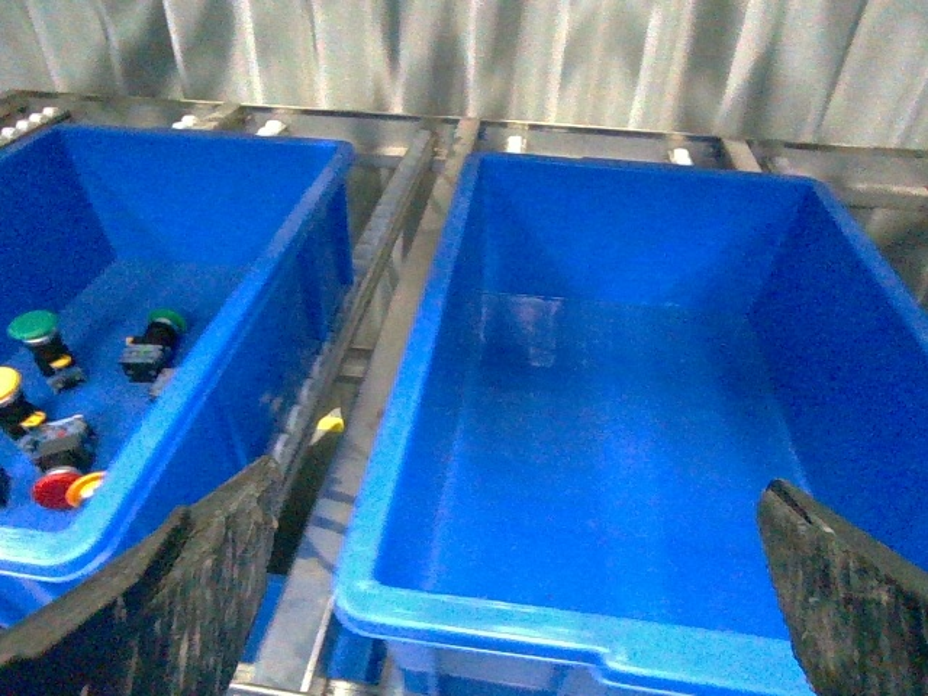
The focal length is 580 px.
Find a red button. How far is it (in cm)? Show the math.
Pixel: (50, 492)
Endpoints: (48, 508), (61, 467)
Size in pixels = sqrt((61 - 48)^2 + (508 - 467)^2) = 43 px
True size: about 3.2 cm
Distance from the camera = focal length * true size / size in pixels = 580 * 3.2 / 43 = 43.2 cm
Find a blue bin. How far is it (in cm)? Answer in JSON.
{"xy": [645, 341], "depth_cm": 64.2}
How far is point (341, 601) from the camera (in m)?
0.240
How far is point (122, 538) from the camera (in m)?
0.272
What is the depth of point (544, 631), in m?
0.228
